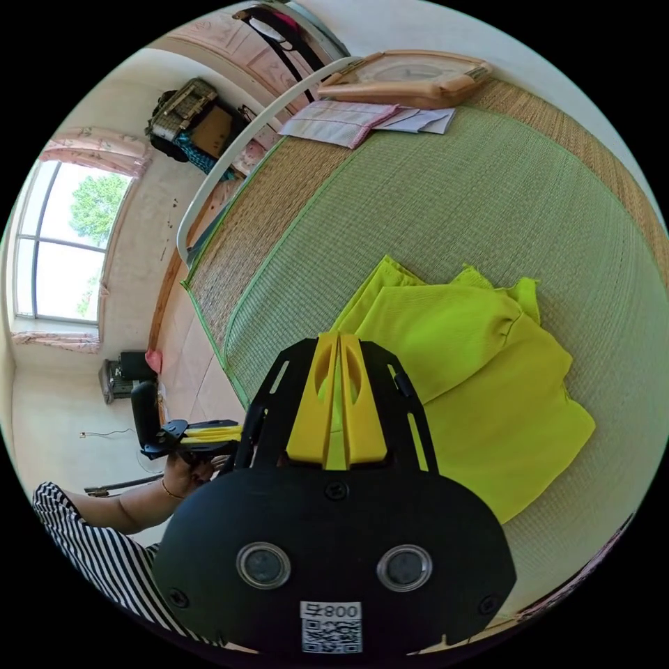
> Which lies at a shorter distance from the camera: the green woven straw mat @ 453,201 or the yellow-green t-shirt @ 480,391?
the yellow-green t-shirt
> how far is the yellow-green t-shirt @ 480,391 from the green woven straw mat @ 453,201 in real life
roughly 28.2 cm
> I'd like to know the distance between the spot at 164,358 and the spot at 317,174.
roughly 352.1 cm
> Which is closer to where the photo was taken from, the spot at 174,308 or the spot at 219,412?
the spot at 219,412
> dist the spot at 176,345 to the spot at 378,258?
roughly 295.9 cm
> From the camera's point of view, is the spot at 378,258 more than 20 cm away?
yes
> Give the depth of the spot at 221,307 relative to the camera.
roughly 45.4 cm
